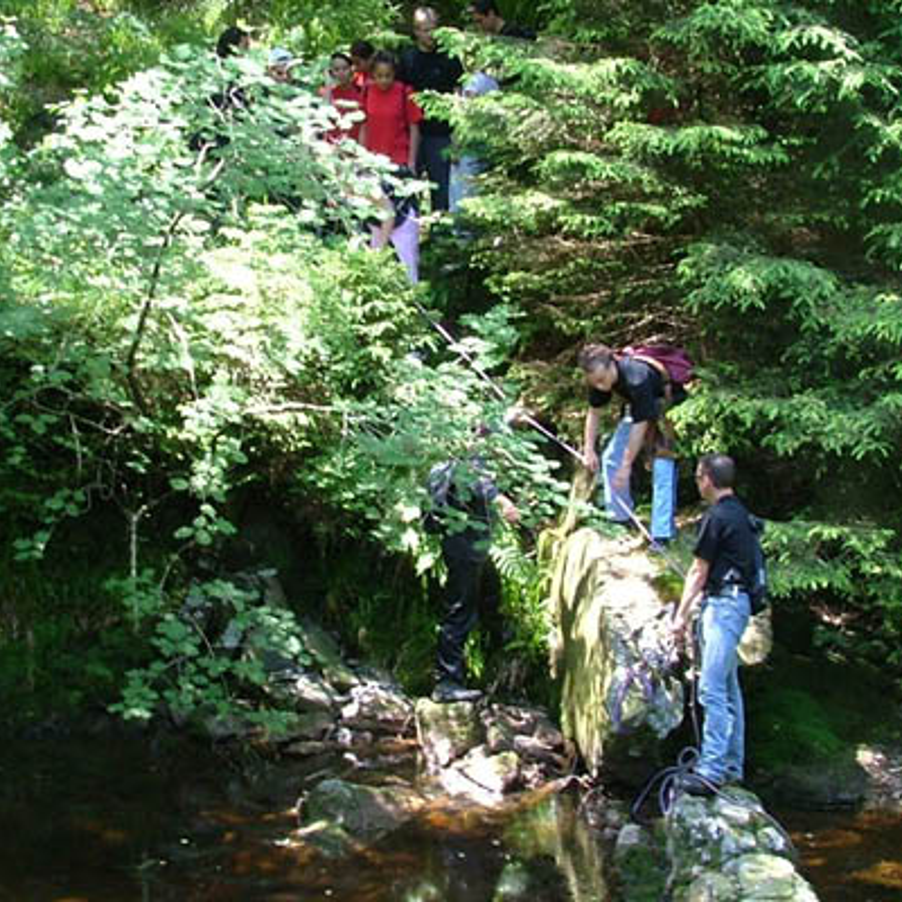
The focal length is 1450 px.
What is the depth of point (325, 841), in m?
7.582
